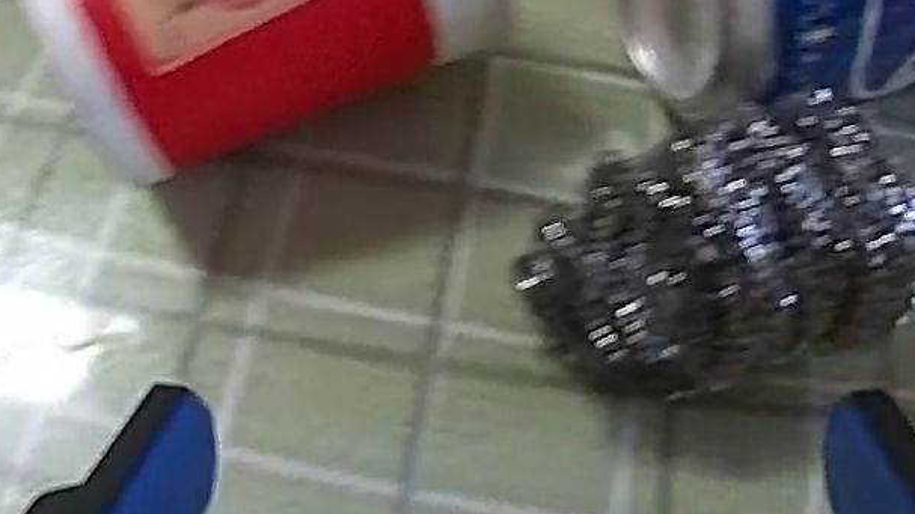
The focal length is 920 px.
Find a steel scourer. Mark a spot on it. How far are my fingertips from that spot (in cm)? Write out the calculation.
Where the fingertips would meet: pixel (504, 396), depth ≈ 13.1 cm
Steel scourer: pixel (733, 246), depth ≈ 13.8 cm
Ahead = object depth − fingertip depth = 13.8 − 13.1 = 0.7 cm
Right of the fingertips ≈ 3.5 cm
Down from the fingertips ≈ -2.1 cm
Distance = √(ahead² + right² + down²) = √(0.7² + 3.5² + (-2.1)²) = 4.1 cm
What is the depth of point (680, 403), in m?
0.16
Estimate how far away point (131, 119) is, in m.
0.15
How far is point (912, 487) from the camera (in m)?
0.09
